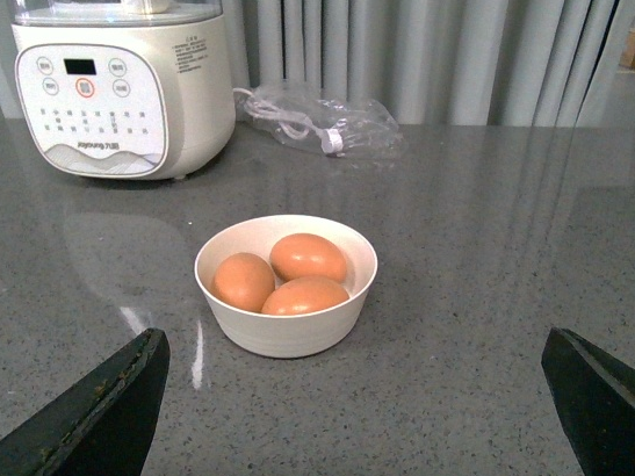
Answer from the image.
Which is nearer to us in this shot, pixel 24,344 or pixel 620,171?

Pixel 24,344.

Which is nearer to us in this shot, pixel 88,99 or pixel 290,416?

Pixel 290,416.

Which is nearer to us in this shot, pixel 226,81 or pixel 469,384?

Pixel 469,384.

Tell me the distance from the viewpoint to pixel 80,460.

7.1 centimeters.

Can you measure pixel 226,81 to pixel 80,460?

52.5 centimeters.

